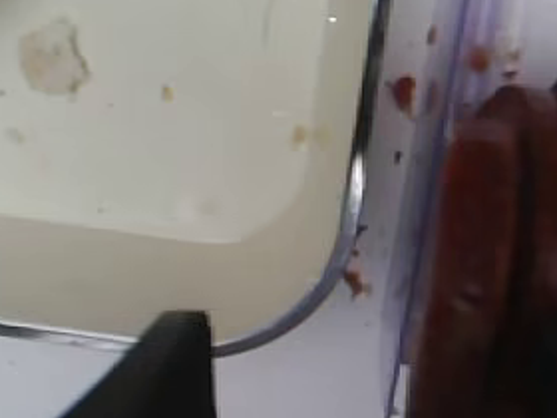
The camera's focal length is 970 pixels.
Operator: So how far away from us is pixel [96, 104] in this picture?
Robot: It's 18.2 cm away.
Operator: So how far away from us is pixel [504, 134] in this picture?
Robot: It's 12.8 cm away.
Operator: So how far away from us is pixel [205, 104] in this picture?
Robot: It's 18.0 cm away.
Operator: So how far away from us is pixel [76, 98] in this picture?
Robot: It's 18.3 cm away.
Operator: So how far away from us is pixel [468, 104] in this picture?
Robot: It's 17.3 cm away.
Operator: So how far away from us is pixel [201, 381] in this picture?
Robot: It's 11.8 cm away.
